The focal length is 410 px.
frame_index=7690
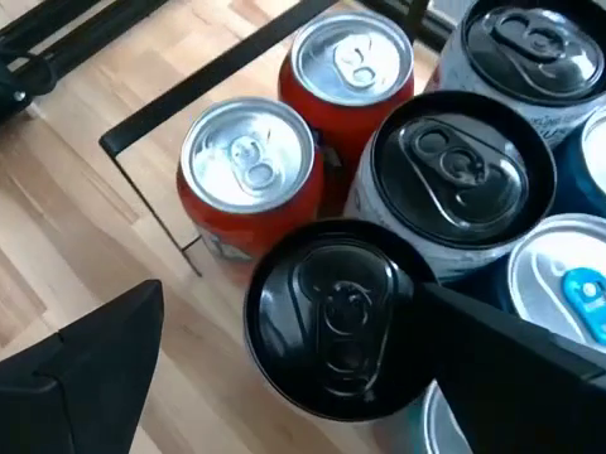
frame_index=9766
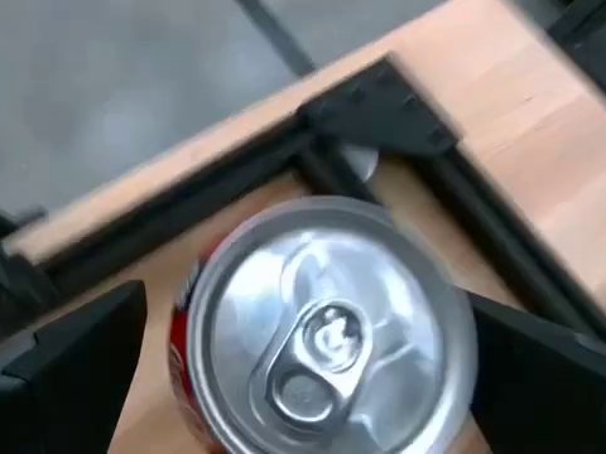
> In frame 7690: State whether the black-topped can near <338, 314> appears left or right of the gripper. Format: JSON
{"estimate": "right"}
